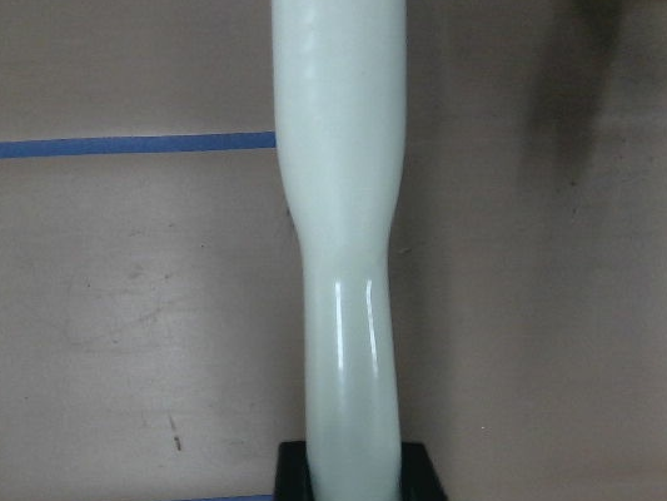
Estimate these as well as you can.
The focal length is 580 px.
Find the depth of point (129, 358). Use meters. 0.370 m.
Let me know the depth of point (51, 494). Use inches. 14.8 in.
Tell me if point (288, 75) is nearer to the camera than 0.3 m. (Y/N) Y.
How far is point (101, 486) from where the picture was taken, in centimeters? 37.7 cm.
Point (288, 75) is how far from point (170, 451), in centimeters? 29.7 cm.
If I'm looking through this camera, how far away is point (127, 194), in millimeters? 360 mm.
